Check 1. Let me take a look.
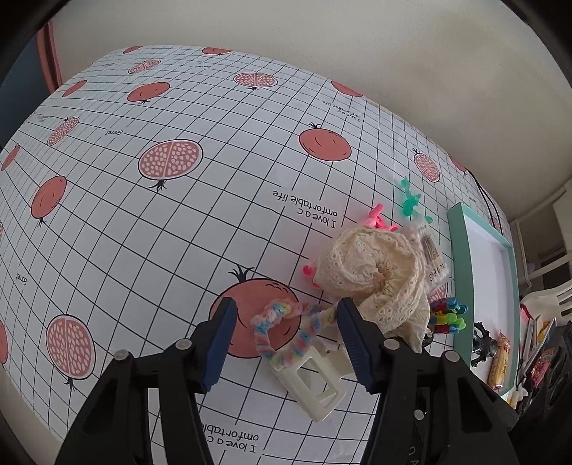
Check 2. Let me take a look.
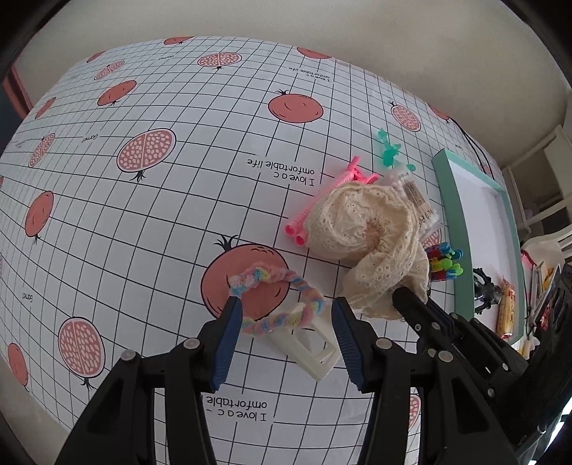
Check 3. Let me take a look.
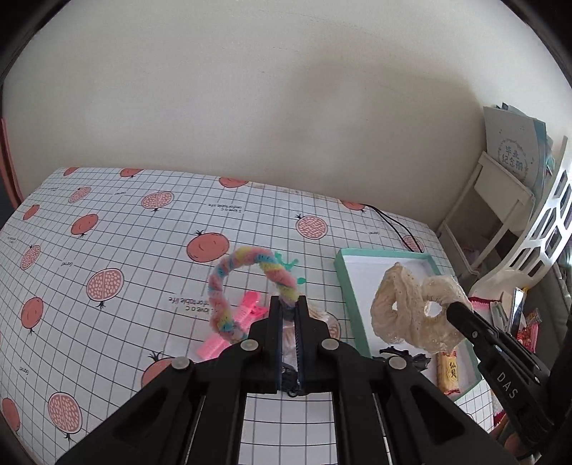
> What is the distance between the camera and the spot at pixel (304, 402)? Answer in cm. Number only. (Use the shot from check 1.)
11.7
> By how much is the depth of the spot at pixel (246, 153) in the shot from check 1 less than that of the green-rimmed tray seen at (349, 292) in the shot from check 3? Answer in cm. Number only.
9.1
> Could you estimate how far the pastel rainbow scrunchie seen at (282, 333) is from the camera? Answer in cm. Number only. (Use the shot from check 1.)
16.1
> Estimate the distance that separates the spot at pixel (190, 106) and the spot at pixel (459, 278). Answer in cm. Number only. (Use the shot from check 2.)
38.6
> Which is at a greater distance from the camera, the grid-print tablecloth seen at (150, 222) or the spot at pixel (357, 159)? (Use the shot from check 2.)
spot at pixel (357, 159)
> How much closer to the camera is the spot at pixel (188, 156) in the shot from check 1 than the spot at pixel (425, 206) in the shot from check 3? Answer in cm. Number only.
37.0
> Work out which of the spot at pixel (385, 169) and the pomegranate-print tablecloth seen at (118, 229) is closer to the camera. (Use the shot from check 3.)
pomegranate-print tablecloth seen at (118, 229)
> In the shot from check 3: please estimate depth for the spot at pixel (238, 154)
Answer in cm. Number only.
51.0
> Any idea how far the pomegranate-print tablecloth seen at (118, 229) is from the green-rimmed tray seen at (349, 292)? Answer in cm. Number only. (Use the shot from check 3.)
41.6
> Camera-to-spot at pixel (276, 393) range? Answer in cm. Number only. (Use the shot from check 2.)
14.7
